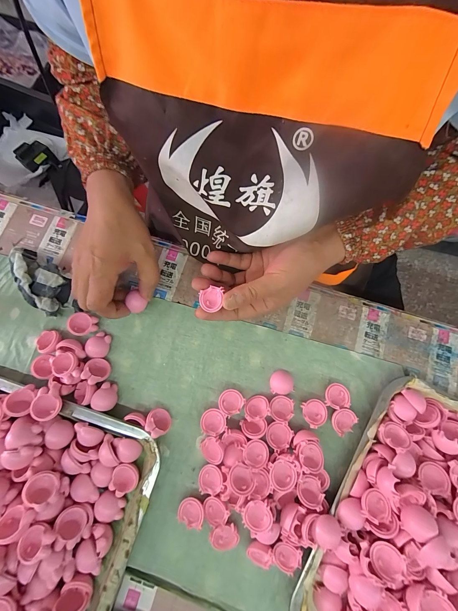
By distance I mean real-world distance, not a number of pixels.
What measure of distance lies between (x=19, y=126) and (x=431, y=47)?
974 mm

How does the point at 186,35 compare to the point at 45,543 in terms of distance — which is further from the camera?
the point at 45,543

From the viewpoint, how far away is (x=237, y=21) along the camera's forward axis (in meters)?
0.158

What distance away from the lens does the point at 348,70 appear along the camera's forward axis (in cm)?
16.6

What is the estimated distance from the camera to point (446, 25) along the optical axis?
0.142m

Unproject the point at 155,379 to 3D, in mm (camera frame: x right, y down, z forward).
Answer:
(-93, 93, 327)

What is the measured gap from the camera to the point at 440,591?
0.240 meters

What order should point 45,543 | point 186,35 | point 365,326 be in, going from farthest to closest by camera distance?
point 365,326 → point 45,543 → point 186,35

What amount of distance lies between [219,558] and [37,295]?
36.6cm

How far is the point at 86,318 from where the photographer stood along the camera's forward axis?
0.335m

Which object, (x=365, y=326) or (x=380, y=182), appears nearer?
(x=380, y=182)

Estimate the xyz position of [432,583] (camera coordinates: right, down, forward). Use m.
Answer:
(0.193, 0.263, 0.246)

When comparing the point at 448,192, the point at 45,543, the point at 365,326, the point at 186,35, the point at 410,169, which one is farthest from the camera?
the point at 365,326

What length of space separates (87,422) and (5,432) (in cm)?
8.9

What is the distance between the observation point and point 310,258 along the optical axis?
0.271 m

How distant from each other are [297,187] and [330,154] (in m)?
0.035

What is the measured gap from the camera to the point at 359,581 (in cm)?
25.6

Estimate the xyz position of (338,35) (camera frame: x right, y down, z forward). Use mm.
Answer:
(65, -161, 155)

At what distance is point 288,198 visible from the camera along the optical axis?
0.240m

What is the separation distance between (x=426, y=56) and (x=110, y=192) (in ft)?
0.899

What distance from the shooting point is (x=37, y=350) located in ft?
1.057

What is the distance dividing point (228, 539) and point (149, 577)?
9.5cm
